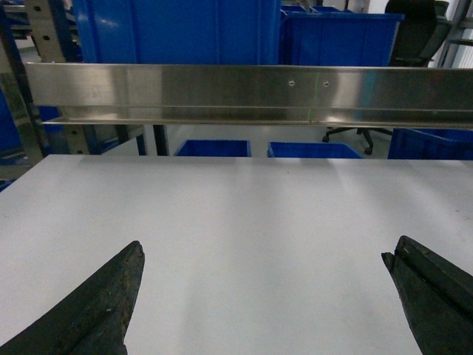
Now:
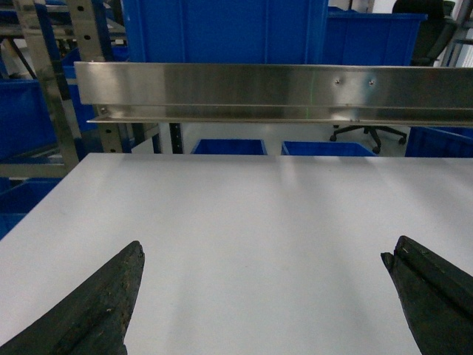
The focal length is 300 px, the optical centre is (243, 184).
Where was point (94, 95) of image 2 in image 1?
[49, 96]
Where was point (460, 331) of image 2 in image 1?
on the gripper
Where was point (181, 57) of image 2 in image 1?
[132, 58]
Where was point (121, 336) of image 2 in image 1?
on the gripper
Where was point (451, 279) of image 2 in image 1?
on the gripper
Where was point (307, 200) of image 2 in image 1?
[259, 203]
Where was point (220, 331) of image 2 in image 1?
hidden
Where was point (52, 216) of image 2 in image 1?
out of view
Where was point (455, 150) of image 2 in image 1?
[433, 151]
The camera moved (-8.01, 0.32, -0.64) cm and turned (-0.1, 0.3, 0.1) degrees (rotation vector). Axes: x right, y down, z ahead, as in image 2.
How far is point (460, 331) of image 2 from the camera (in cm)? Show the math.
In image 1: it moves with the camera, so can't triangulate
Estimated depth: about 7.5 cm
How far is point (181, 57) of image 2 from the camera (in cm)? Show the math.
In image 1: (132, 58)
Lens distortion: small
Without the rotation = (132, 58) rotated by (0.1, -0.3, -0.1) degrees = (130, 57)
Disparity in x = 130 - 181 = -51 px
Pixels from centre = 130 - 243 = -113 px
Depth = (focal length * move right - pixels from centre * move ahead) / disparity = (300 * (-8.01) - (-113) * (-0.64)) / (-51) = (-2403 - 72.32) / (-51) = -2475.32 / (-51) = 48.5 cm
